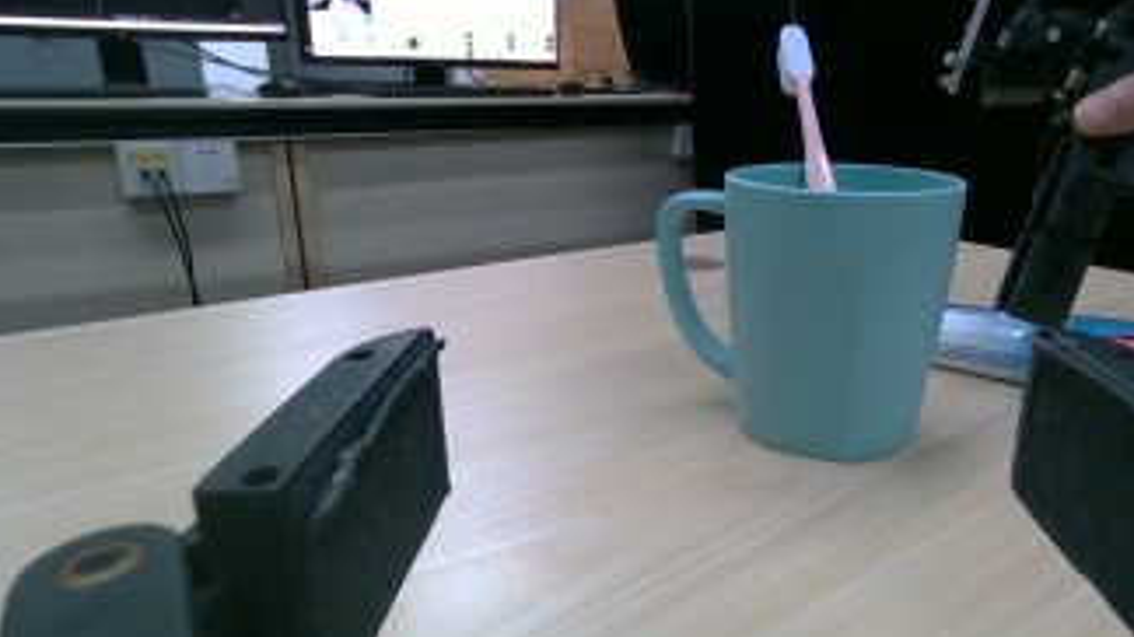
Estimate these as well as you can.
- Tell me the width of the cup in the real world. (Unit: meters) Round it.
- 0.11 metres.
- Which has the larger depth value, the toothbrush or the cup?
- The toothbrush.
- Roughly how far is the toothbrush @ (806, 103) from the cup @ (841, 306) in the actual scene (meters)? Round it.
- 0.11 metres.
